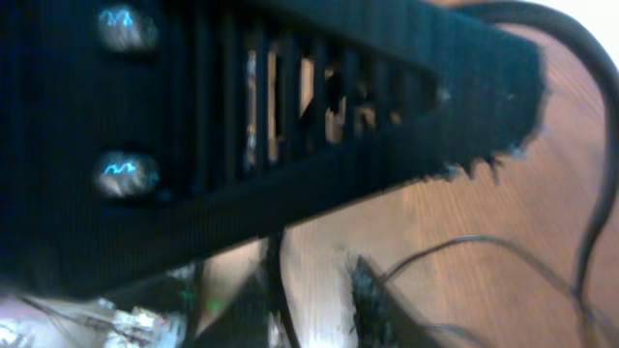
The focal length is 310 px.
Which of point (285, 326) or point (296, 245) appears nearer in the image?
point (285, 326)

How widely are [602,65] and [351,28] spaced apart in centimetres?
62.4

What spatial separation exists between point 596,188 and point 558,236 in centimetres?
8.0

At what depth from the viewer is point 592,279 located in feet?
1.101

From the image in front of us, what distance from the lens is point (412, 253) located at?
0.436m

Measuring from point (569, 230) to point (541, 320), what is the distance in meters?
0.114

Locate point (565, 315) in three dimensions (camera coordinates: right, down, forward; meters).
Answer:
(0.273, 0.151, 0.329)

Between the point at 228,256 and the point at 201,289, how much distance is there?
0.072 meters

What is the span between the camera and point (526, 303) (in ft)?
1.144

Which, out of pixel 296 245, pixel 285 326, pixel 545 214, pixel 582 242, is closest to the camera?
pixel 582 242

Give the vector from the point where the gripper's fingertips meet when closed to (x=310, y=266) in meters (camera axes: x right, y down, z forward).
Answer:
(0.007, 0.114, 0.401)

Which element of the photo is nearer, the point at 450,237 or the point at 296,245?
the point at 450,237

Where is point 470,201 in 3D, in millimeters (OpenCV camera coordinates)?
(232, 41, 442)

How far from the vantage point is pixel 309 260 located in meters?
0.502

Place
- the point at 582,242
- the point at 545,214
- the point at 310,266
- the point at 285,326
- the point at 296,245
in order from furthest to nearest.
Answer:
1. the point at 296,245
2. the point at 310,266
3. the point at 285,326
4. the point at 545,214
5. the point at 582,242

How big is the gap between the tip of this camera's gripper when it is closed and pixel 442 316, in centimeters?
35.5

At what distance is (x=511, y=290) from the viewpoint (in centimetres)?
36.1

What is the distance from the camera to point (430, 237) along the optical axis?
43.8cm

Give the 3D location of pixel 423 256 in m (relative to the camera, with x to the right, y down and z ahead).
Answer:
(0.159, 0.115, 0.427)

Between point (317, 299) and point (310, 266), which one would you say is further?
point (310, 266)

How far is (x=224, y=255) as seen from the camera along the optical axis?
587mm

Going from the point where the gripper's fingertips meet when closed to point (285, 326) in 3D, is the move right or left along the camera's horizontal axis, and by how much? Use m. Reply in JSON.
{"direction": "left", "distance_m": 0.030}

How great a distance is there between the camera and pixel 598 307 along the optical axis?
12.64 inches

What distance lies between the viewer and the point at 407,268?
0.428 meters

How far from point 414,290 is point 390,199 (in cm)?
14.5

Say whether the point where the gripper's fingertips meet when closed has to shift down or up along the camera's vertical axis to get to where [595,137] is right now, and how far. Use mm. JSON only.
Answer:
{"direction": "up", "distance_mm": 81}

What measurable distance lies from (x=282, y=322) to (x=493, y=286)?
0.941 feet
